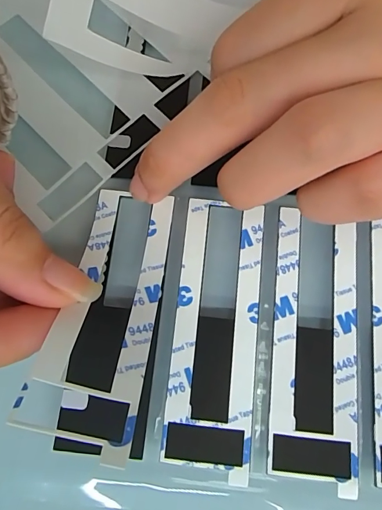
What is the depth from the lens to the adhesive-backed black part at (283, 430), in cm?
12.7
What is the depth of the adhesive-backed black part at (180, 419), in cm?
12.9
